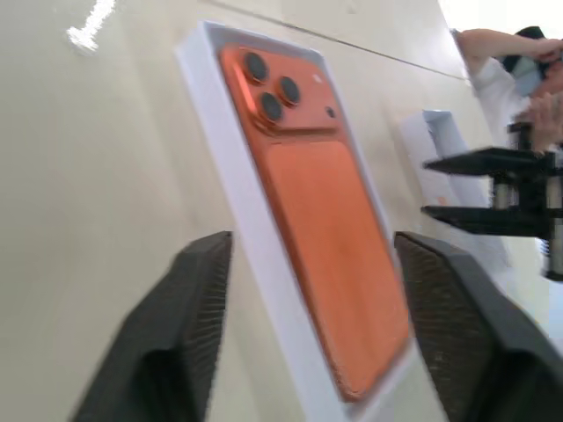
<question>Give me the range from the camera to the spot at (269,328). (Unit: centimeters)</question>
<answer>Roughly 15cm</answer>
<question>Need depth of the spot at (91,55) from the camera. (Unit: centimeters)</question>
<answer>Roughly 13cm</answer>
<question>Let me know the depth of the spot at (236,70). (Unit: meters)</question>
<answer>Roughly 0.15m</answer>
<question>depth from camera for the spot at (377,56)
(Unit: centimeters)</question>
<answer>Roughly 34cm</answer>
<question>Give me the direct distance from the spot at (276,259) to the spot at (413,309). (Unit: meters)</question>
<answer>Roughly 0.06m</answer>
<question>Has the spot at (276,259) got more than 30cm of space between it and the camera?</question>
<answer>No</answer>
